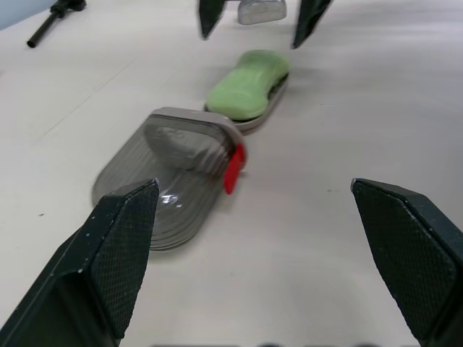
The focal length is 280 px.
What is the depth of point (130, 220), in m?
0.074
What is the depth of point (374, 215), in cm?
8.7
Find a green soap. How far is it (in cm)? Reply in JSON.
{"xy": [239, 97], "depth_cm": 22.1}
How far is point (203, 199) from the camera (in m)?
0.175
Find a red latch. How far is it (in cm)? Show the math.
Position in the image: (236, 162)
Edge pixels: (225, 191), (242, 146)
Size in pixels = √((242 − 225)² + (191 − 146)²) = 48 px
Physical size ≈ 3.2 cm
Distance from the camera = focal length × physical size / size in pixels = 280 × 3.2 / 48 = 18.7 cm
